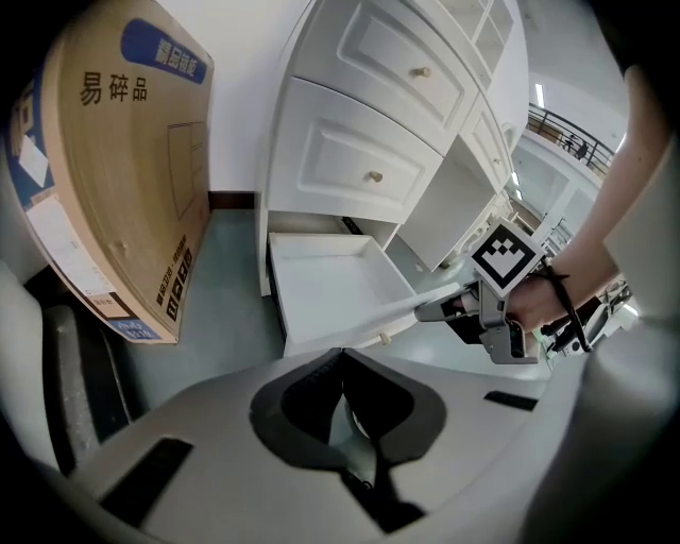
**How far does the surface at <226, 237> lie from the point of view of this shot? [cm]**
About 58.4 centimetres

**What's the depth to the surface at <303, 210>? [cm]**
About 30.0 centimetres

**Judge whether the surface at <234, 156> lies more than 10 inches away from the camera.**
Yes

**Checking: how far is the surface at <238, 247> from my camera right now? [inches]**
About 22.5 inches

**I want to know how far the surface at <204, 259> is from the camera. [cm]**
About 47.6 centimetres

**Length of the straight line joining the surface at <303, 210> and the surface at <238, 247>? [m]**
About 0.429 metres

